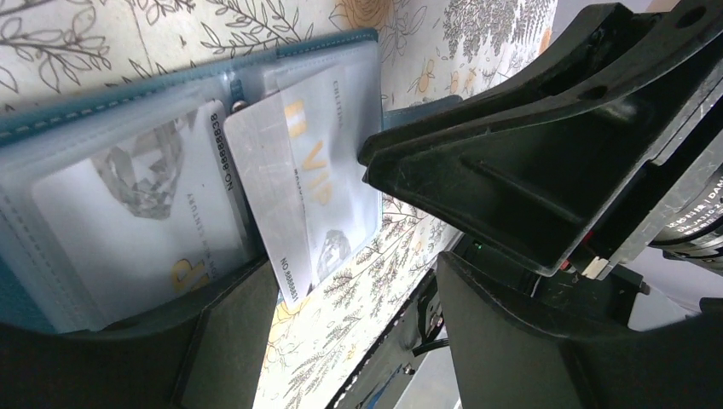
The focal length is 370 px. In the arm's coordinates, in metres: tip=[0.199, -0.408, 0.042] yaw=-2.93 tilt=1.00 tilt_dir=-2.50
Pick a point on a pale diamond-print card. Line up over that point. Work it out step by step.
Pale diamond-print card: pixel (146, 214)
Where the gripper would land: (325, 240)
Error right in the picture ≈ -0.064 m
Error up in the picture ≈ 0.043 m
Picture right, in the arm's axes = (cos(yaw), sin(yaw)) = (cos(-2.93), sin(-2.93)) = (-0.978, -0.210)
Picture up, in the arm's axes = (-sin(yaw), cos(yaw)) = (0.210, -0.978)
Move = error right × picture right + error up × picture up = -0.064 × (-0.978, -0.210) + 0.043 × (0.210, -0.978) = (0.072, -0.029) m
Goal = tip + move = (0.199, -0.408) + (0.072, -0.029) = (0.271, -0.437) m
Distance to move = √(0.072² + (-0.029)²) = 0.078 m
Lined up already (within 0.02 m)? 0.078 ≥ 0.02, so no
